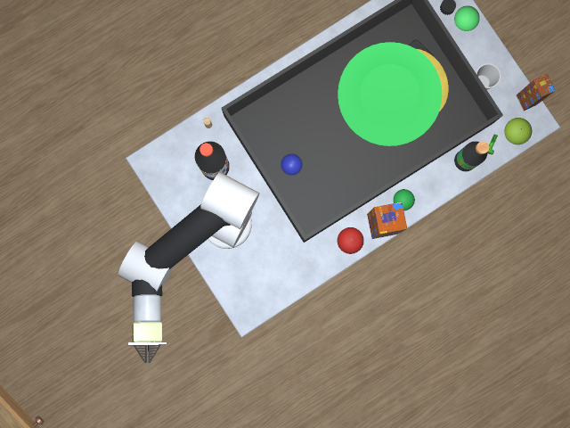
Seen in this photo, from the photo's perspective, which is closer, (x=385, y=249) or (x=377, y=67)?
(x=377, y=67)

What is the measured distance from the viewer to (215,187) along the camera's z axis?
2317mm

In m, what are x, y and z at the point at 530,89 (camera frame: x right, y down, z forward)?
(0.625, -0.317, 2.490)

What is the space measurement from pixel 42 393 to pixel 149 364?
0.356 meters

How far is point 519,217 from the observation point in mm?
3199

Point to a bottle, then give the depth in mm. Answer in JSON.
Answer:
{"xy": [211, 160], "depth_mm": 2370}

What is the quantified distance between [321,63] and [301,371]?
3.464 feet

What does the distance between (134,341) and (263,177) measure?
539 mm

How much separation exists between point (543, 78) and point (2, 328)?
186.4cm

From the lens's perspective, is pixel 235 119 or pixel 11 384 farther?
pixel 11 384

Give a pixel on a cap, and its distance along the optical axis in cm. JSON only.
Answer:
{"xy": [448, 6], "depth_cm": 261.5}

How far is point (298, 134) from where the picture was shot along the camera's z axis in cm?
260.9

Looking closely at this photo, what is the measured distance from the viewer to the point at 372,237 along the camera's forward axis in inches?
100.84

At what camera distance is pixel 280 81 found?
257.9 centimetres

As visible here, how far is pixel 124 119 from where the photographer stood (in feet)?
10.583

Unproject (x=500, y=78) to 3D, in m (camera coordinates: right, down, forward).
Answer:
(0.558, -0.350, 2.537)

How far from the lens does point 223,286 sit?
2.577 metres

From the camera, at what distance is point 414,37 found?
2.631 metres
